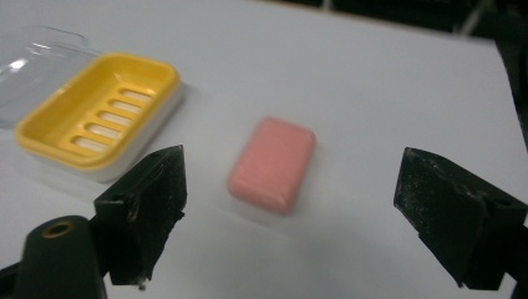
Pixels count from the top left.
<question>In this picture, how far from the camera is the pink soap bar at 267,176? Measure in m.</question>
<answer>0.204 m.</answer>
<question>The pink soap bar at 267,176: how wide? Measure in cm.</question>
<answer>5.0 cm.</answer>
